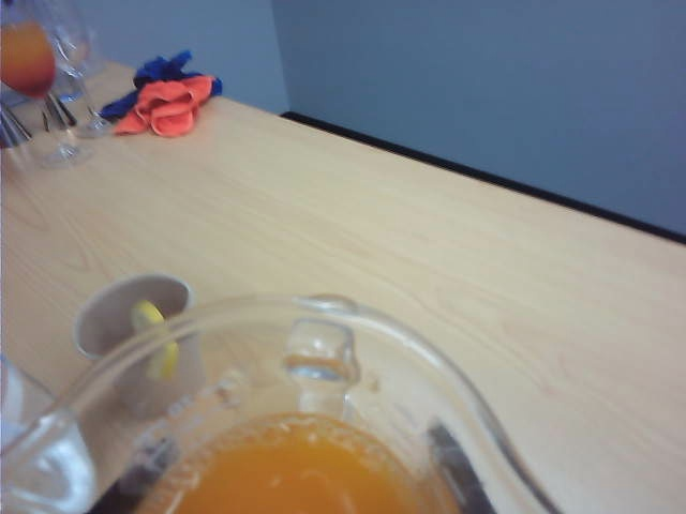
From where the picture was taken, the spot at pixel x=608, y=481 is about 0.303 m away.
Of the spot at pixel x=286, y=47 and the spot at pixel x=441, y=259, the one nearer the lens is the spot at pixel x=441, y=259.
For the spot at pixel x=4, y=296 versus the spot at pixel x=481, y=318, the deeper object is the spot at pixel x=4, y=296.
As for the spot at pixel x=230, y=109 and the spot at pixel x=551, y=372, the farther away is the spot at pixel x=230, y=109.
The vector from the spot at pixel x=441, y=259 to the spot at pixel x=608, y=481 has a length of 0.234 m.
